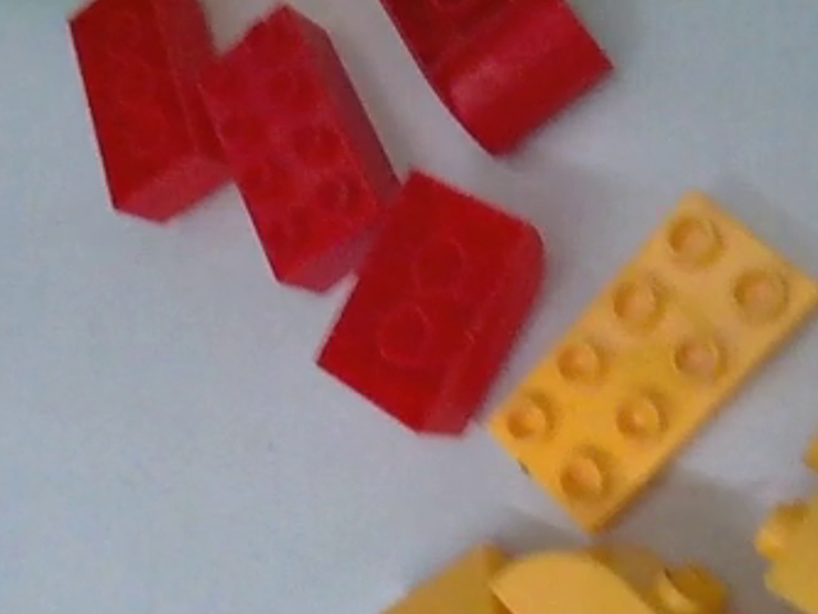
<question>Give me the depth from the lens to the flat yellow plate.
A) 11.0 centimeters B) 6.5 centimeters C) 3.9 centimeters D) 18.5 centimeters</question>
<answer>D</answer>
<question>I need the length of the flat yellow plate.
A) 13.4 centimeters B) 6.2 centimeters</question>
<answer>B</answer>
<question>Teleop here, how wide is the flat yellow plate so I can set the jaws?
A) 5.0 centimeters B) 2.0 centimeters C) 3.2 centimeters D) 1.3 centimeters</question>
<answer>C</answer>
